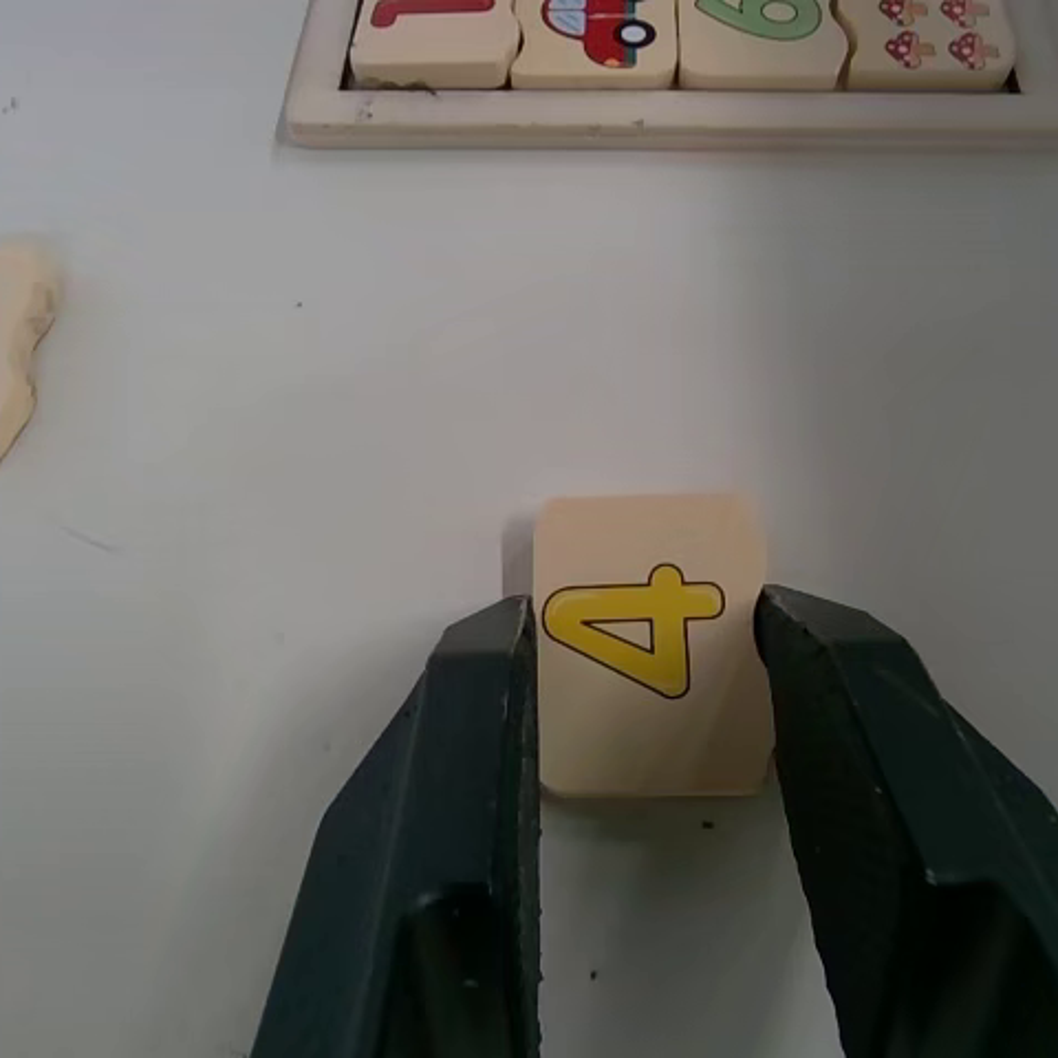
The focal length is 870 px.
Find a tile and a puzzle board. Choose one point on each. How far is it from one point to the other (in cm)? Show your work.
Tile: at (646, 583), depth ≈ 9.9 cm
Puzzle board: at (598, 71), depth ≈ 14.0 cm
Gap across the image ≈ 8.1 cm
Depth gap = 14.0 − 9.9 = 4.1 cm
Straight-line distance = √(gap across the image² + depth gap²) = √(8.1² + 4.1²) = 9.1 cm
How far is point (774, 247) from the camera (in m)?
0.13
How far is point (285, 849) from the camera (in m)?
0.09
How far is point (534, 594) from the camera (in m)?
0.10
